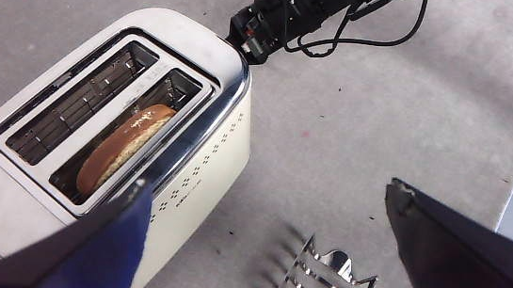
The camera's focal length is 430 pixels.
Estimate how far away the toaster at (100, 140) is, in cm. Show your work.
Real size ~ 21.3 cm
Edges: (37, 79), (194, 229)
Apparent size = sqrt((194 - 37)**2 + (229 - 79)**2) = 217 px
Depth = focal length * real size / apparent size = 430 * 21.3 / 217 = 42.2 cm
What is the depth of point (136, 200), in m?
0.114
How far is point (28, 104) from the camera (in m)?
0.365
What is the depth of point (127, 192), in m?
0.120
